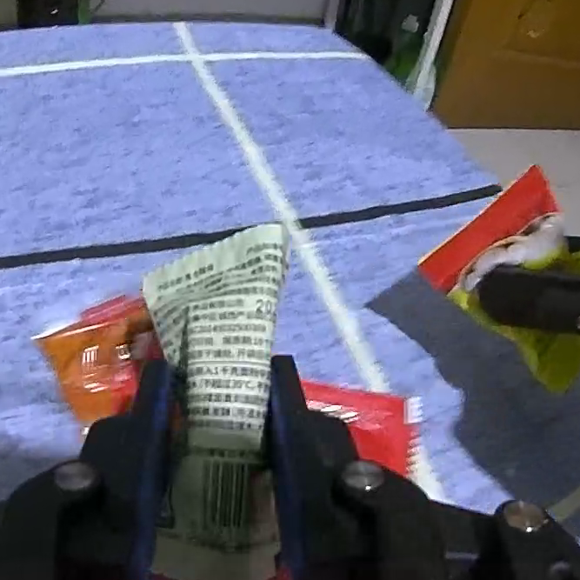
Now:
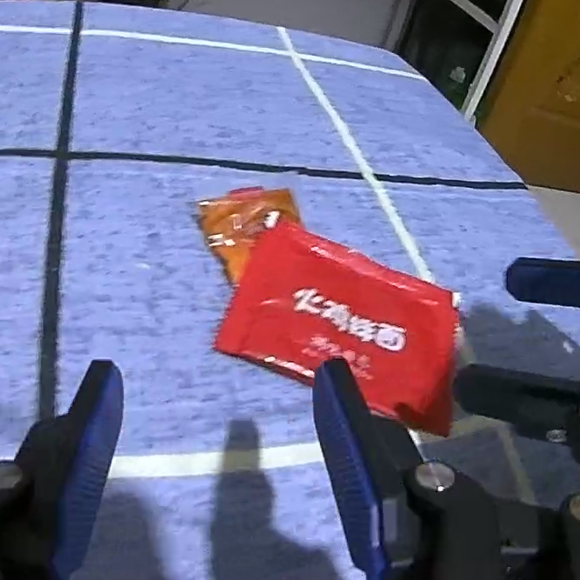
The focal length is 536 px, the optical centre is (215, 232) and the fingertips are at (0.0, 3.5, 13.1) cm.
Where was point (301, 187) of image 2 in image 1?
[193, 268]
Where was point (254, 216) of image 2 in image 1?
[120, 342]
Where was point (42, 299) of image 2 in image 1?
out of view
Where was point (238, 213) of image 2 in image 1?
[96, 344]
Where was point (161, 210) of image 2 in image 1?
[3, 345]
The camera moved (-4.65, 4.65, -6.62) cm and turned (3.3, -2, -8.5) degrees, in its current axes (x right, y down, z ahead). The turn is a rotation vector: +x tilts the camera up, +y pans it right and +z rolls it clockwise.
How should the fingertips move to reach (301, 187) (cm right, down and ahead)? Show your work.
Same point in image 1: (193, 268)
Lens distortion: small
Without the rotation = (193, 268) rotated by (-3.3, 2, 8.5) degrees = (204, 297)
Parallax in y = 297 − 187 = 110 px
Pixels from centre = 297 − 232 = 65 px
Depth = (focal length × move down − pixels from centre × move ahead) ÷ parallax = (536 × 4.65 − 65 × (-6.62)) ÷ 110 = (2492.4 − (-430.3)) ÷ 110 = 2922.7 ÷ 110 = 26.6 cm
Right of the camera = (x − centre x) × depth ÷ focal length = (301 − 215) × 26.6 ÷ 536 = 4.3 cm
Down from the camera = (y − centre y) × depth ÷ focal length = (187 − 232) × 26.6 ÷ 536 = -2.2 cm
From the fingertips = (right, down, depth) − fingertips = (4.3, -2.2, 26.6) − (0.0, 3.5, 13.1) = (4.3, -5.7, 13.5) cm
Between the fingers? no
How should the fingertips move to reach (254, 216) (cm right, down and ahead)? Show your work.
Same point in image 1: (120, 342)
Lens distortion: small
Without the rotation = (120, 342) rotated by (-3.3, 2, 8.5) degrees = (120, 360)
Parallax in y = 360 − 216 = 144 px
Pixels from centre = 360 − 232 = 128 px
Depth = (focal length × move down − pixels from centre × move ahead) ÷ parallax = (536 × 4.65 − 128 × (-6.62)) ÷ 144 = (2492.4 − (-847.36)) ÷ 144 = 3339.76 ÷ 144 = 23.2 cm
Right of the camera = (x − centre x) × depth ÷ focal length = (254 − 215) × 23.2 ÷ 536 = 1.7 cm
Down from the camera = (y − centre y) × depth ÷ focal length = (216 − 232) × 23.2 ÷ 536 = -0.7 cm
From the fingertips = (right, down, depth) − fingertips = (1.7, -0.7, 23.2) − (0.0, 3.5, 13.1) = (1.7, -4.2, 10.1) cm
Between the fingers? no
